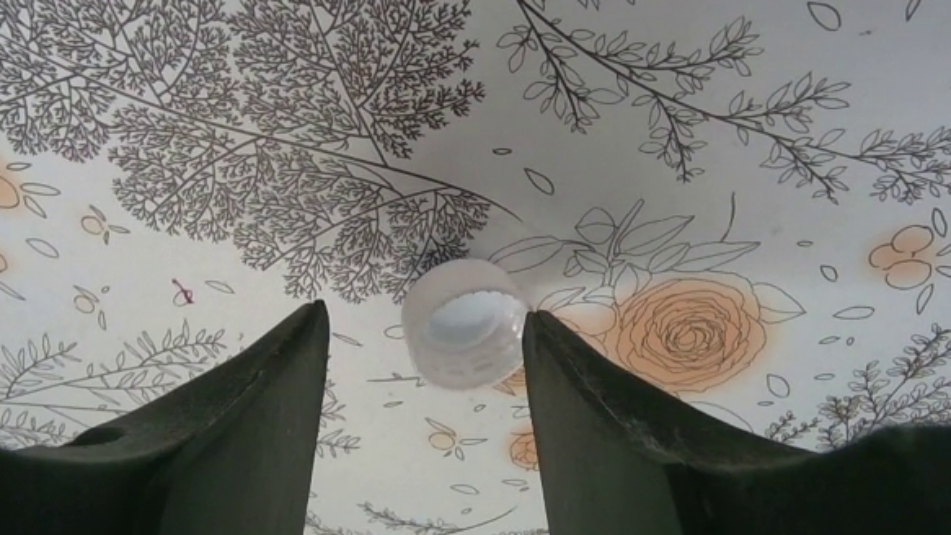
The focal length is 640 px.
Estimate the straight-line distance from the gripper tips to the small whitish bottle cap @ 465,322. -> 0.5 in
